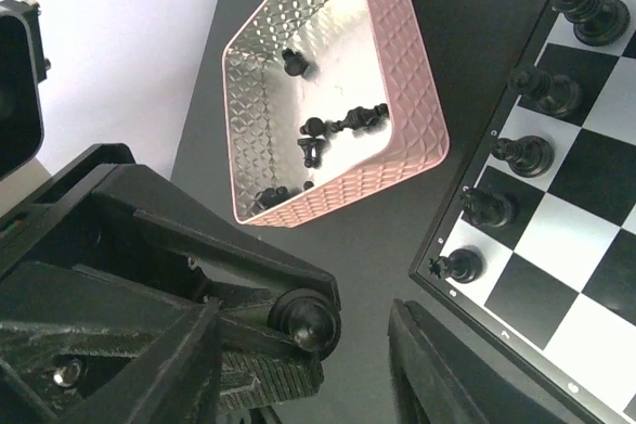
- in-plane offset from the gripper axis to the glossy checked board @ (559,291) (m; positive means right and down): 0.111, 0.053
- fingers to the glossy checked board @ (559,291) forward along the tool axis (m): 0.073
